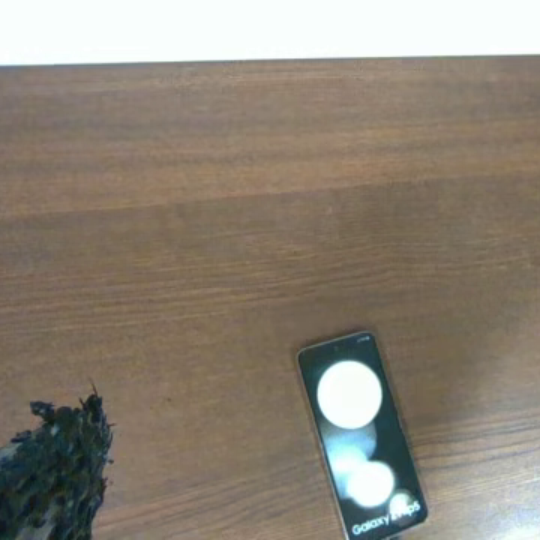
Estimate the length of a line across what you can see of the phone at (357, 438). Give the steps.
True size ≈ 7.1 cm
Opposite edges: (322, 449), (401, 426)
Size in pixels = √((401 − 322)² + (449 − 426)²) = 82 px
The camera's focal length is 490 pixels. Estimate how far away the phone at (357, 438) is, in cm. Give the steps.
Depth = focal length × true size ÷ size in pixels = 490 × 7.1 ÷ 82 = 42.4 cm
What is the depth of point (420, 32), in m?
0.500
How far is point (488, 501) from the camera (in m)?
0.423
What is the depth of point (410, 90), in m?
0.521
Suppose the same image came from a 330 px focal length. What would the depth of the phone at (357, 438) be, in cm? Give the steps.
Depth = focal length × true size ÷ size in pixels = 330 × 7.1 ÷ 82 = 28.6 cm
